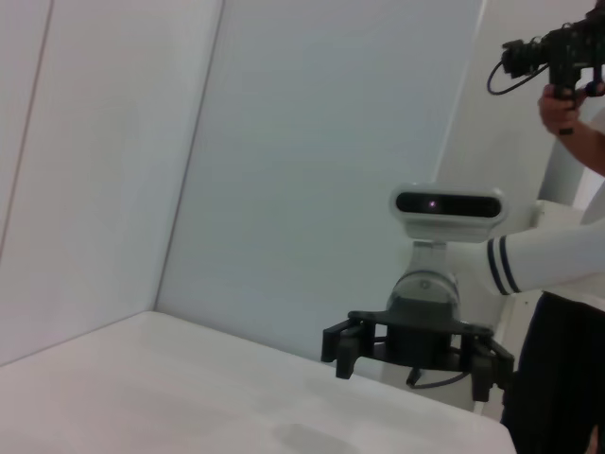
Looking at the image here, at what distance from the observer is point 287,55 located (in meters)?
0.89

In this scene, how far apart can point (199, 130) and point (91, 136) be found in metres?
0.25

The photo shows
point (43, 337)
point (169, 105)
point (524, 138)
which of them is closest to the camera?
point (43, 337)

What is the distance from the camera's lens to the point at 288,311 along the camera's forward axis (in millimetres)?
915

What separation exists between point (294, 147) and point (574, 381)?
701 millimetres

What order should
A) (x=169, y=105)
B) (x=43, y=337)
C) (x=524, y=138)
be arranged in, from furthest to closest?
(x=524, y=138), (x=169, y=105), (x=43, y=337)

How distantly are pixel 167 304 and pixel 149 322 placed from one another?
1.64 inches

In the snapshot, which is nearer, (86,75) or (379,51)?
(86,75)

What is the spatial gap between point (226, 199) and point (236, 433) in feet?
1.31

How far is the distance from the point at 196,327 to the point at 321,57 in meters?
0.47

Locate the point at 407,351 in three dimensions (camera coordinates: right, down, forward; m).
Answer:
(0.106, 0.115, 0.545)

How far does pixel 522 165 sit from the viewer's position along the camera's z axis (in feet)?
6.33

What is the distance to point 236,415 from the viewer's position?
0.67m

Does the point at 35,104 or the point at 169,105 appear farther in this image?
the point at 169,105

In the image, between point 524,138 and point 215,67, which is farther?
point 524,138

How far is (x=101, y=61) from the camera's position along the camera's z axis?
0.67 metres

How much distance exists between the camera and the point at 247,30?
0.89m

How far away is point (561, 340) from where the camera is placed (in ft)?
3.67

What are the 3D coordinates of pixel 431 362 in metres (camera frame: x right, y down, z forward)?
(0.127, 0.125, 0.542)

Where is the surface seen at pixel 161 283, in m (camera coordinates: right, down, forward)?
(-0.222, 0.089, 0.950)

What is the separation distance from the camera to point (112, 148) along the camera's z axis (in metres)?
0.74

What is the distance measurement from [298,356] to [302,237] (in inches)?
7.52

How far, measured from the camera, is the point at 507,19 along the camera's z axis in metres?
2.01
